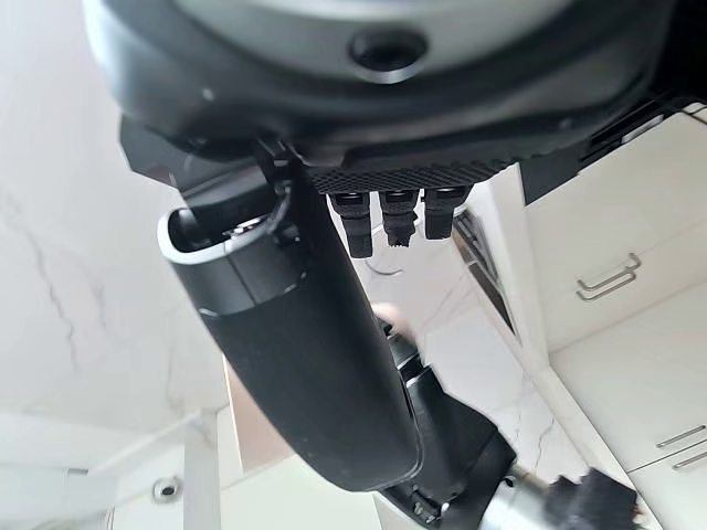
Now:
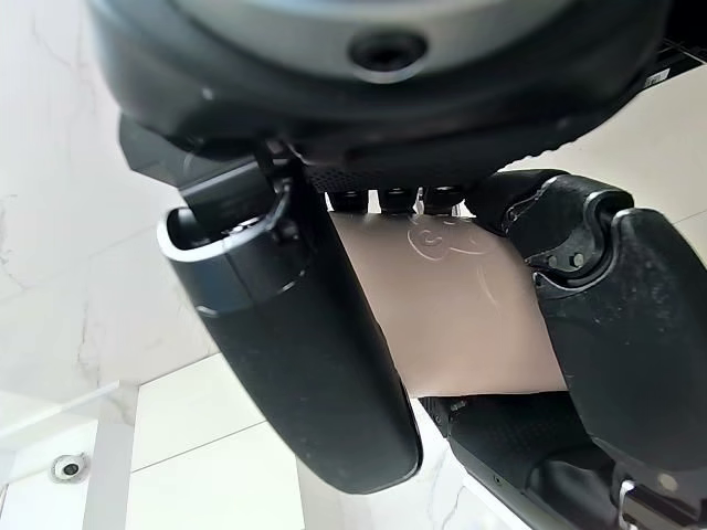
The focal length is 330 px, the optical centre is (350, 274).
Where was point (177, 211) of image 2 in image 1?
on the gripper
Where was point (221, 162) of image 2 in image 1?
on the gripper
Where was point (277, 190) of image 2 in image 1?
on the gripper
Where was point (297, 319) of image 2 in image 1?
on the gripper
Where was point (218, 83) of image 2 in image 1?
on the gripper
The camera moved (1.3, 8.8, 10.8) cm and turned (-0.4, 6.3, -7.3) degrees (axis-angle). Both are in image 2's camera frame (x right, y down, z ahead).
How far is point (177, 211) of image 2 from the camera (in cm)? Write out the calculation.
Same point in image 1: it moves with the camera, so can't triangulate
Depth ≈ 6.0 cm
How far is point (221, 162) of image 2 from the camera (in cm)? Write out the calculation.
Same point in image 1: it moves with the camera, so can't triangulate
Depth ≈ 5.5 cm
